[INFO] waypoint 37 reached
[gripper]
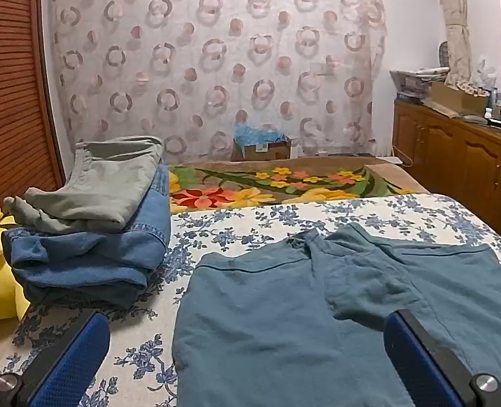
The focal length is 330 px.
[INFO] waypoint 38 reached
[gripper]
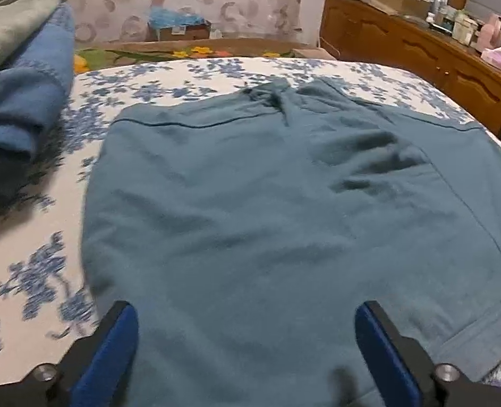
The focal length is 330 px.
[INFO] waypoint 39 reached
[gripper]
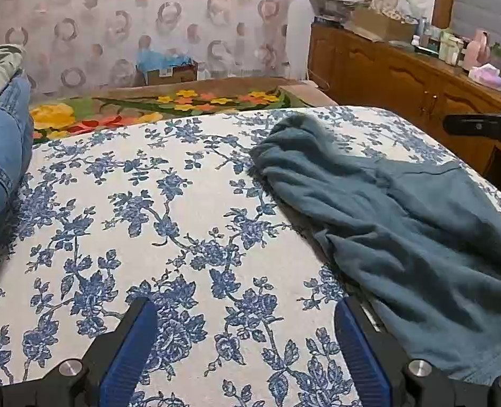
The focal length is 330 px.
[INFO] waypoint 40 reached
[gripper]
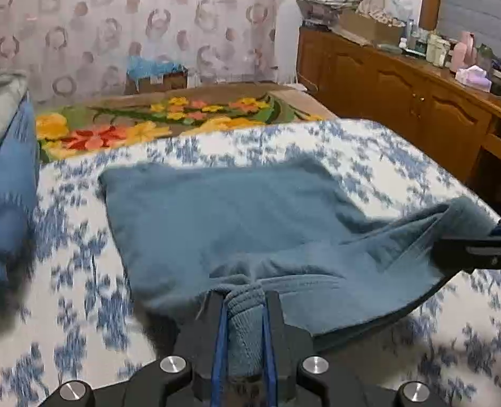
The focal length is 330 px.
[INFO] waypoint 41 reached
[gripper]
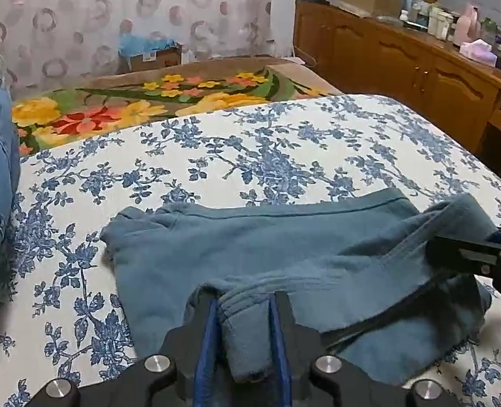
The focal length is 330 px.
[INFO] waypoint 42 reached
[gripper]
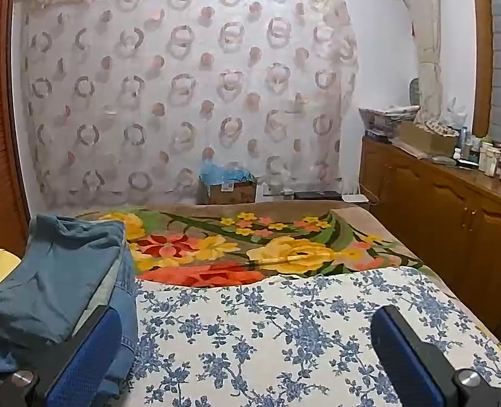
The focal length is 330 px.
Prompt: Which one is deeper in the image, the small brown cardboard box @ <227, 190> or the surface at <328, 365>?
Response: The small brown cardboard box @ <227, 190>, it's more distant.

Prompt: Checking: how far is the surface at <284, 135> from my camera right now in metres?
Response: 2.13 meters.

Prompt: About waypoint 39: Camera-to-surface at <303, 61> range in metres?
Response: Close to 2.14 meters.

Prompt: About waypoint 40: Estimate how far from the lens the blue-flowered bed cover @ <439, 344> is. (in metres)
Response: Roughly 0.19 meters from the viewpoint.

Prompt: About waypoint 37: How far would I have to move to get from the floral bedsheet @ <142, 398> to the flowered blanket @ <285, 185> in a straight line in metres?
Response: It's about 1.13 meters.

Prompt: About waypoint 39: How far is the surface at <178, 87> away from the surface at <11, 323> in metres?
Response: Straight line: 1.30 meters.

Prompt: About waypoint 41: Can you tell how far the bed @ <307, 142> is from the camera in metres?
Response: 0.33 meters or so.

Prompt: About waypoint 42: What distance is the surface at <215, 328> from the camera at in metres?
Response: That's 0.41 meters.

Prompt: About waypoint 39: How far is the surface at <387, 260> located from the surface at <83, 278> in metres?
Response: The distance is about 0.19 meters.

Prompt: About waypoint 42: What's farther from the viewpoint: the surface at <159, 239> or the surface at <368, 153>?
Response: Looks like the surface at <368, 153>.

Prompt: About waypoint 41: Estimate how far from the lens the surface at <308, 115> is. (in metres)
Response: About 0.38 meters from the camera.

